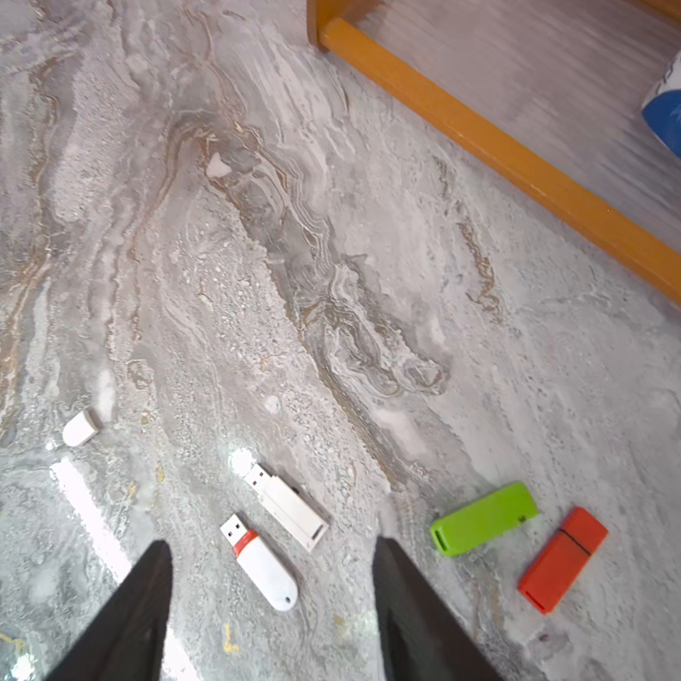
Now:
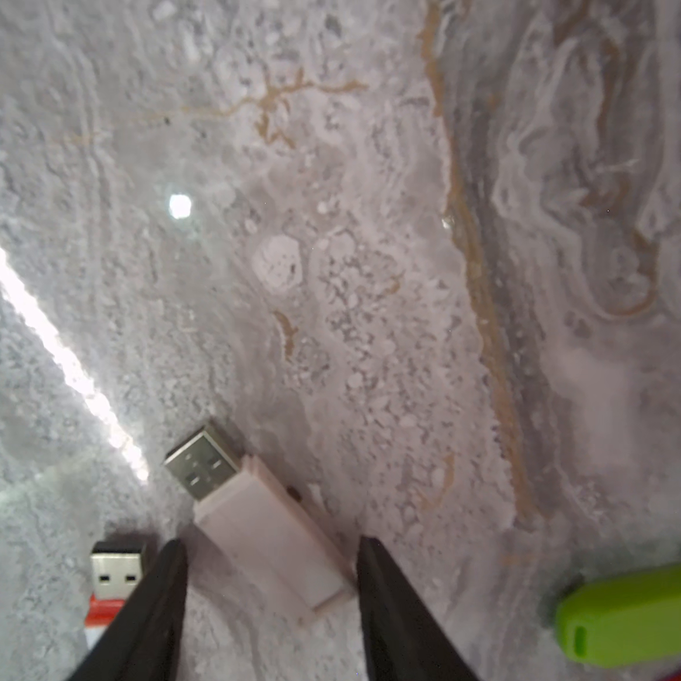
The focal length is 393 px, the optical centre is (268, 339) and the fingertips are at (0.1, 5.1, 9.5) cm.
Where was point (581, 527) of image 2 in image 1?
[422, 485]
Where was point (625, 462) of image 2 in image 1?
[425, 451]
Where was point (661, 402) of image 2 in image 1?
[425, 422]
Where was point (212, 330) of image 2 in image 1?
[255, 430]
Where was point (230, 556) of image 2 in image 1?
[275, 516]
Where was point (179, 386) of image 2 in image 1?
[247, 453]
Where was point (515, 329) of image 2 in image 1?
[356, 408]
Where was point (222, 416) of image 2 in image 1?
[263, 461]
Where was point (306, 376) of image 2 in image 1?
[289, 440]
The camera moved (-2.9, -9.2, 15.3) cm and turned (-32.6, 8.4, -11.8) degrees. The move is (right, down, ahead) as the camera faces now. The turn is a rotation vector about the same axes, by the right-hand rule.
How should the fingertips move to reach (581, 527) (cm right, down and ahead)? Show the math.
Match in image 1: (422, 485)
Lens distortion: small
Without the rotation = (422, 485) rotated by (32.6, -8.4, 11.8) degrees = (344, 274)
Disparity in y = 274 - 527 = -253 px
Pixels from centre = 274 - 339 = -65 px
Depth = (focal length * move down - pixels from centre * move ahead) / disparity = (393 * (-9.2) - (-65) * 15.3) / (-253) = (-3615.6 - (-994.5)) / (-253) = -2621.1 / (-253) = 10.4 cm
Right of the camera ~ 8.3 cm
Down from the camera ~ 4.7 cm
Offset = (right, down, depth) - fingertips = (8.3, 4.7, 10.4) - (0.1, 5.1, 9.5) = (8.2, -0.4, 0.9) cm
Would closing now pinch that exact spot? no
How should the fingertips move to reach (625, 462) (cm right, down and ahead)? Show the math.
Match in image 1: (425, 451)
Lens distortion: small
Without the rotation = (425, 451) rotated by (32.6, -8.4, 11.8) degrees = (357, 245)
Disparity in x = 357 - 625 = -268 px
Pixels from centre = 357 - 268 = 89 px
Depth = (focal length * move right - pixels from centre * move ahead) / disparity = (393 * (-2.9) - 89 * 15.3) / (-268) = (-1139.7 - 1361.7) / (-268) = -2501.4 / (-268) = 9.3 cm
Right of the camera ~ 8.5 cm
Down from the camera ~ 2.7 cm
Offset = (right, down, depth) - fingertips = (8.5, 2.7, 9.3) - (0.1, 5.1, 9.5) = (8.4, -2.4, -0.2) cm
Would closing now pinch that exact spot? no
